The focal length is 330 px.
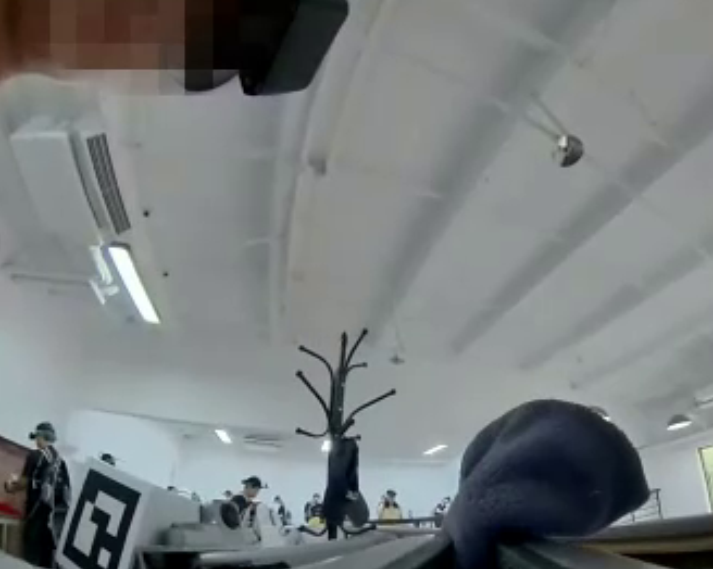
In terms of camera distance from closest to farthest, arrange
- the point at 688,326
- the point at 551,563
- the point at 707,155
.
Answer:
the point at 551,563
the point at 707,155
the point at 688,326

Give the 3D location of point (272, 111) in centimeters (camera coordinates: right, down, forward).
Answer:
(-81.0, -157.5, 311.6)

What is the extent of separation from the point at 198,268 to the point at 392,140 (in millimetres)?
3030

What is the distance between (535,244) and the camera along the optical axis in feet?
12.960

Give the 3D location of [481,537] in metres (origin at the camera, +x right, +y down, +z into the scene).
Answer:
(0.033, 0.074, 0.073)

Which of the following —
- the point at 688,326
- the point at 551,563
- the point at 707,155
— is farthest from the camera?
the point at 688,326

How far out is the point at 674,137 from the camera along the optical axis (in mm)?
2471

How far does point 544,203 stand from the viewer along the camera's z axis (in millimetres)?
3504

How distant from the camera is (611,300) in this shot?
4207 mm

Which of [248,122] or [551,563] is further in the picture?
[248,122]

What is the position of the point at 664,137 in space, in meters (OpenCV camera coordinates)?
(3.018, -1.837, 2.519)

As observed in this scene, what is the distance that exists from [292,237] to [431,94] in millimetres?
2106

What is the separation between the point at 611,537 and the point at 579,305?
5.218 m

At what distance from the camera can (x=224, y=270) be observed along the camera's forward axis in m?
4.686

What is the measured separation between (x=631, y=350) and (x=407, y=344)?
4368 mm

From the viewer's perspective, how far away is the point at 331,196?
3789 mm

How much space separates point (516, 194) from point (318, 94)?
2275 millimetres

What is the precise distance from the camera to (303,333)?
5.676 meters

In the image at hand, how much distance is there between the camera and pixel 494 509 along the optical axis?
7.5 centimetres

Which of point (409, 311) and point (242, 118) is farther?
point (409, 311)

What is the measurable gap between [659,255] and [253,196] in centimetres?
522.7

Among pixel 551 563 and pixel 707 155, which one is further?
pixel 707 155

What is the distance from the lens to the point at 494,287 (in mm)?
4641
